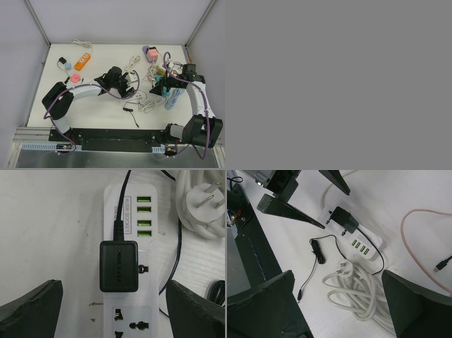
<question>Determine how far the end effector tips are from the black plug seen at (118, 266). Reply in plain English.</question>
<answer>Distance from the claw tips to the black plug seen at (118, 266) is estimated at 1.4 cm.</answer>
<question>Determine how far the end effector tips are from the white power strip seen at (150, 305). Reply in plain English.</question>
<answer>Distance from the claw tips to the white power strip seen at (150, 305) is estimated at 5.6 cm.</answer>
